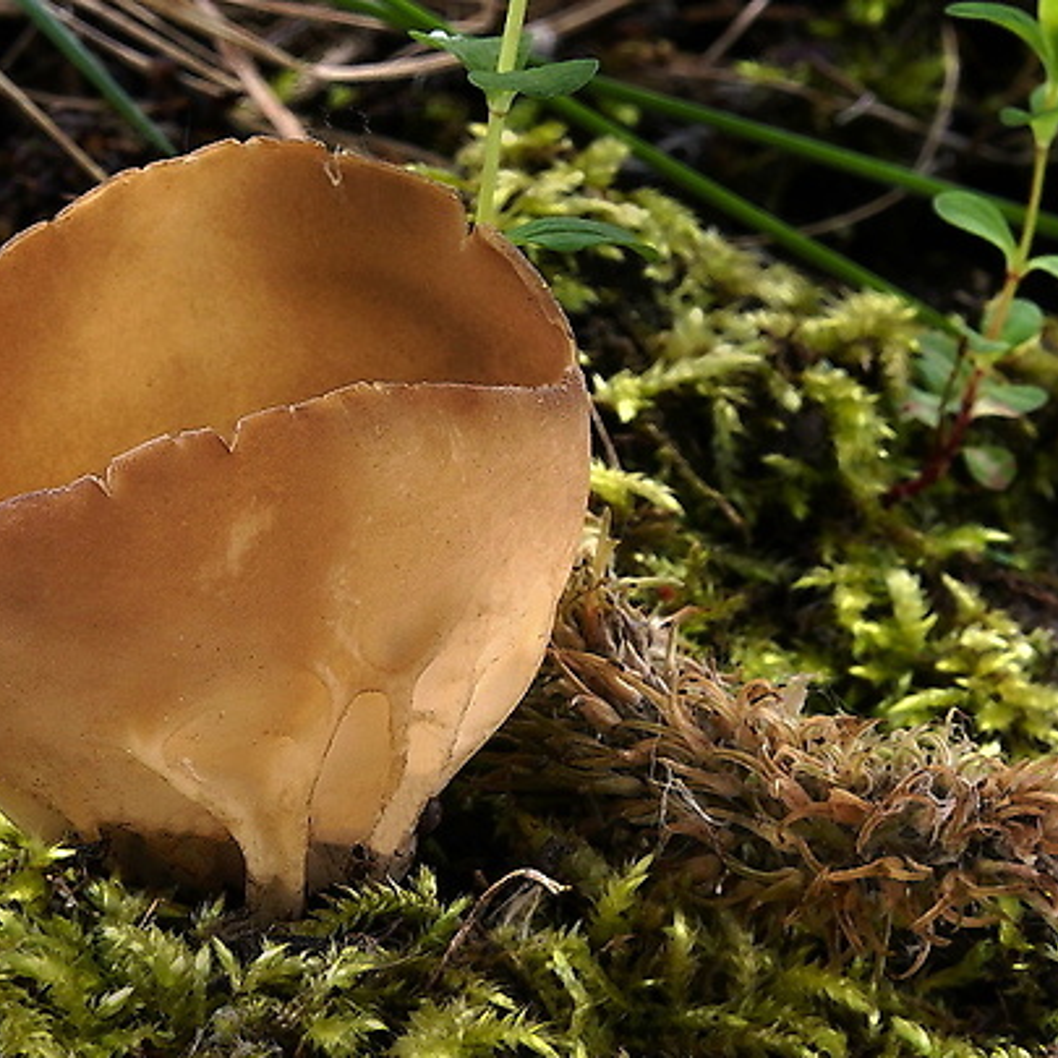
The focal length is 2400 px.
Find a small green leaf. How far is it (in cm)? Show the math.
Position in the image: (578, 236)
Edge pixels: (508, 231), (659, 254)
Apparent span = sqrt((659 - 508)**2 + (254 - 231)**2) = 153 px
Physical span ~ 1.1 cm
Depth = focal length * physical span / apparent span = 2400 * 1.1 / 153 = 17.3 cm
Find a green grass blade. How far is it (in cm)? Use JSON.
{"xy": [839, 160], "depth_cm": 22.8}
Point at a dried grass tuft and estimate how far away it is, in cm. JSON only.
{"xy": [818, 795], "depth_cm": 16.6}
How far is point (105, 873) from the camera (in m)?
0.16
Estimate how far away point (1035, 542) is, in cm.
22.3
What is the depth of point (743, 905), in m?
0.17
